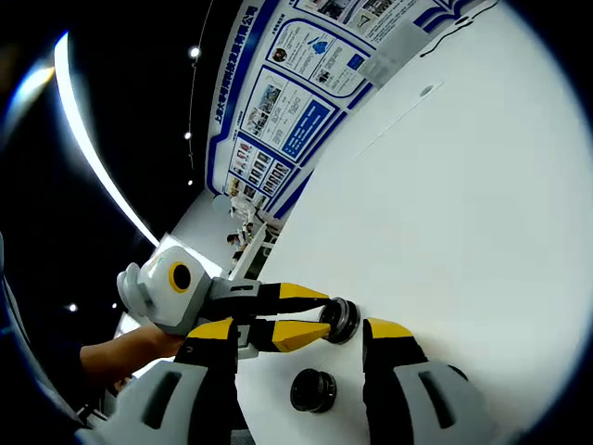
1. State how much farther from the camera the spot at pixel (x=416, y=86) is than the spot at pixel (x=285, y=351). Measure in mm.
Looks like 174 millimetres.
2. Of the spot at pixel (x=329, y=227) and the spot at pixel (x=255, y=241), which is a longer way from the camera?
It would be the spot at pixel (x=255, y=241).
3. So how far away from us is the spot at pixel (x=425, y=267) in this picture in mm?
Roughly 123 millimetres from the viewpoint.
